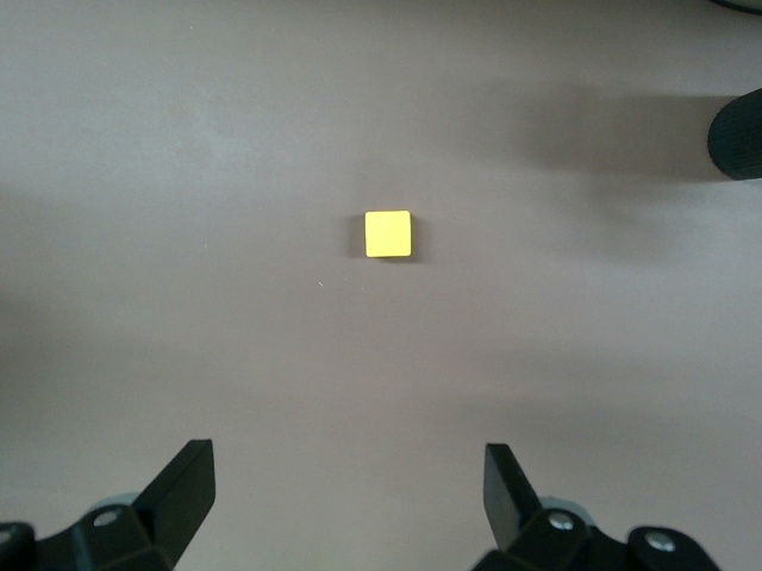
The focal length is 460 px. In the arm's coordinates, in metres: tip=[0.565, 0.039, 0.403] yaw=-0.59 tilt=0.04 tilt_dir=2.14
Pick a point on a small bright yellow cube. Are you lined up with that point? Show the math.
Small bright yellow cube: at (387, 228)
Where the gripper would land: (385, 303)
Gap right in the image ~ 0.004 m
Gap up in the image ~ 0.089 m
Image right, in the arm's axes = (cos(yaw), sin(yaw)) = (cos(-0.59), sin(-0.59)) = (0.831, -0.556)
Image up, in the arm's axes = (-sin(yaw), cos(yaw)) = (0.556, 0.831)
Move = gap right * image right + gap up * image up = 0.004 * (0.831, -0.556) + 0.089 * (0.556, 0.831) = (0.053, 0.072) m
Target = tip + move = (0.565, 0.039) + (0.053, 0.072) = (0.618, 0.111) m
Distance to move = sqrt(0.053**2 + 0.072**2) = 0.089 m
Lined up (within 0.02 m)? 0.089 >= 0.02, so no
